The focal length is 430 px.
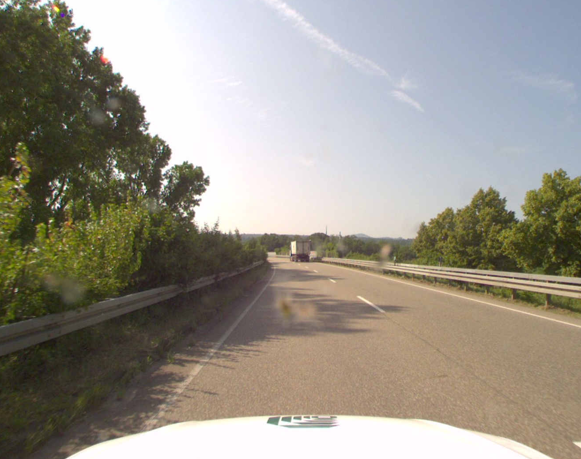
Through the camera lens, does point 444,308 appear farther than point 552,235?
No

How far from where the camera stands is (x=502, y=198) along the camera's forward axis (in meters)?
43.3

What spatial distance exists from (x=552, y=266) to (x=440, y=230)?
29022 mm

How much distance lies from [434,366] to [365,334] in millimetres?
2284

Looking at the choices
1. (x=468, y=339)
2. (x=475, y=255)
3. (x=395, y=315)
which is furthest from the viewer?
(x=475, y=255)

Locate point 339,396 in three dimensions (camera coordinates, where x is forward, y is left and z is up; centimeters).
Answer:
(452, -62, -178)

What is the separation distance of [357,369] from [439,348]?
186 cm

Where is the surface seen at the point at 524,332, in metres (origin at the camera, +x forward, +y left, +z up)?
(7.81, -4.56, -1.92)

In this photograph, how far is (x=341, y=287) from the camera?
19427 millimetres

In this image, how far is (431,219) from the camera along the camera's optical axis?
2320 inches

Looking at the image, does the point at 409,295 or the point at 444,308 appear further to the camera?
the point at 409,295

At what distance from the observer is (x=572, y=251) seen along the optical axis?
27.2 meters

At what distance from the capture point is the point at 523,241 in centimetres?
2879

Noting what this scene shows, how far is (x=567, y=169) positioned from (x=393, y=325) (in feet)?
92.6

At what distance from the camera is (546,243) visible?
31.7m

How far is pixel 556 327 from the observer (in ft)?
27.8

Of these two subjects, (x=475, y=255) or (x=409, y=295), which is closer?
(x=409, y=295)

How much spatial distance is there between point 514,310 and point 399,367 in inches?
280

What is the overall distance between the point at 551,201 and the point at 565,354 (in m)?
26.3

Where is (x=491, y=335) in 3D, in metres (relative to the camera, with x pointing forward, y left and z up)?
(7.69, -3.87, -1.93)

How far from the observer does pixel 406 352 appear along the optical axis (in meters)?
6.38

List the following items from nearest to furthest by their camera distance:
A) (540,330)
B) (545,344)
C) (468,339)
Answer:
(545,344)
(468,339)
(540,330)

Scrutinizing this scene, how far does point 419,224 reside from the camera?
199ft
